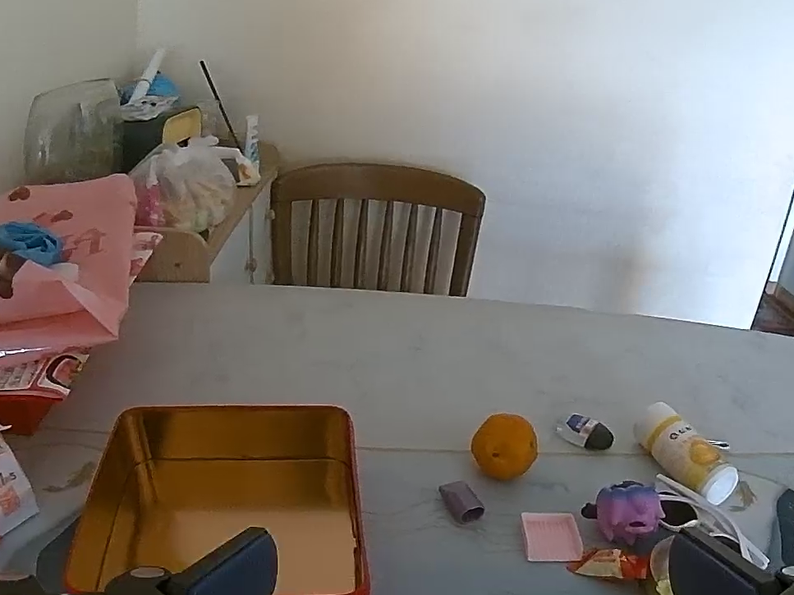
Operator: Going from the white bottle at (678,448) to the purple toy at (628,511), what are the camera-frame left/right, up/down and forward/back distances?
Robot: Left 6.5 cm, down 3.8 cm, back 8.0 cm.
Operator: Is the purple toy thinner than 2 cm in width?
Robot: No.
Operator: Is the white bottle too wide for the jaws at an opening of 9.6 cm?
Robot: No.
